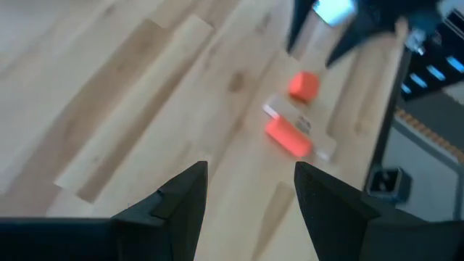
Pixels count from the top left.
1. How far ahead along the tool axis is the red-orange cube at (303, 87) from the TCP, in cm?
24.3 centimeters forward.
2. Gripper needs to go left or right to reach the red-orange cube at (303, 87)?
Pretty sure it's right.
